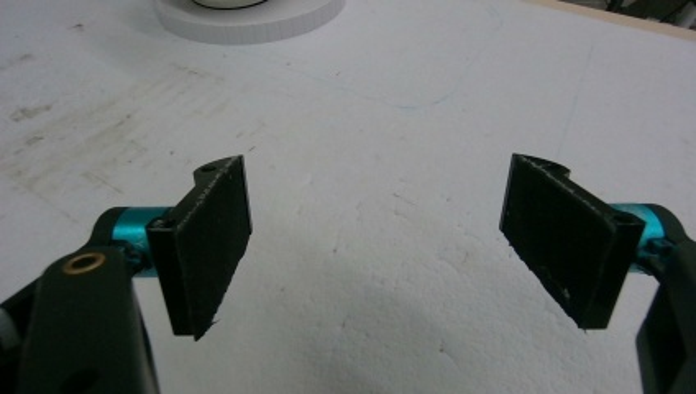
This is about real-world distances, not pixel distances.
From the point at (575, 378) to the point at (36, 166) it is 26.6 cm.
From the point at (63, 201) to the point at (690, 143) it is 33.9 cm.
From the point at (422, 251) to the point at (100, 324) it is 12.7 cm.
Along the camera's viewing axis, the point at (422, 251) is 15.8 cm out.
